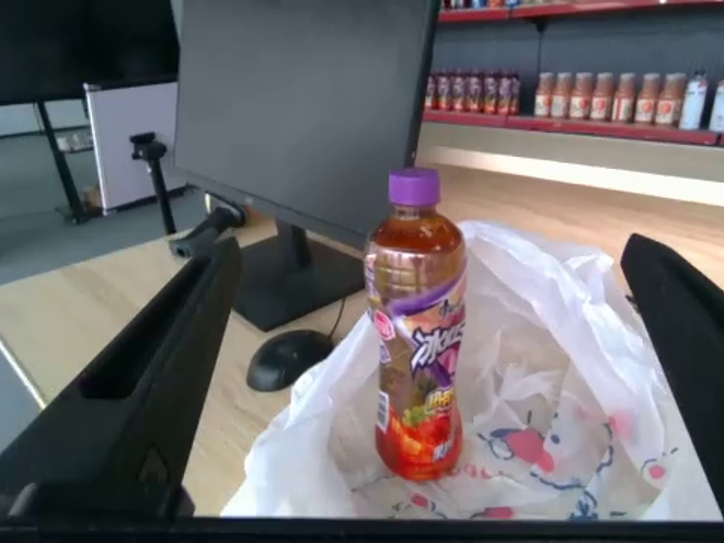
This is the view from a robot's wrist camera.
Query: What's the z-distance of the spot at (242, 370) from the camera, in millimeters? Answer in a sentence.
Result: Along the camera's viewing axis, the spot at (242, 370) is 494mm out.
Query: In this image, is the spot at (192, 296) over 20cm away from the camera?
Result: No.
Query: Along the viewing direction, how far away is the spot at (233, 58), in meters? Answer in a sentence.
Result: The camera sees the spot at (233, 58) at a depth of 0.621m.
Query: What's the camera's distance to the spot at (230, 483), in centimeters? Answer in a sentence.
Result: The spot at (230, 483) appears at a camera distance of 38.0cm.
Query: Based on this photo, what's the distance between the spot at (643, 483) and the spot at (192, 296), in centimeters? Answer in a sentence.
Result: The segment joining the spot at (643, 483) and the spot at (192, 296) has a length of 31.9cm.
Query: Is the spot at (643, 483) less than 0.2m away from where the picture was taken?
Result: No.
